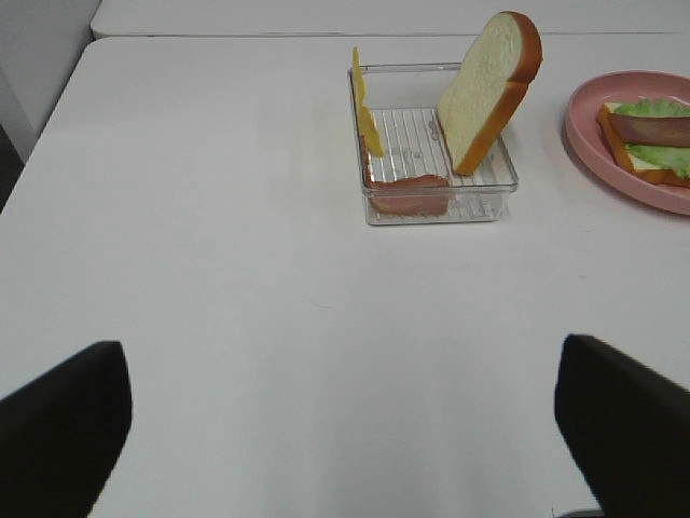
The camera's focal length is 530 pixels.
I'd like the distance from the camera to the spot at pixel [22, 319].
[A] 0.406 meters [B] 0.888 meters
[A] 0.406 meters
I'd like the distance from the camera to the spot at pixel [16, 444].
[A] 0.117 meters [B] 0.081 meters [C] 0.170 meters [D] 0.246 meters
[B] 0.081 meters
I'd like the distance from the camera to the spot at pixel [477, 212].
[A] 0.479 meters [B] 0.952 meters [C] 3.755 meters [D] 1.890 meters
[A] 0.479 meters
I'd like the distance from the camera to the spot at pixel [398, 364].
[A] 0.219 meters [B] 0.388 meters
[B] 0.388 meters
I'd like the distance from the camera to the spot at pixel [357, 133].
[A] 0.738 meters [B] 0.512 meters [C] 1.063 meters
[B] 0.512 meters
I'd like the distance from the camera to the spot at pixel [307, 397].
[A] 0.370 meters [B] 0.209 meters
[A] 0.370 meters
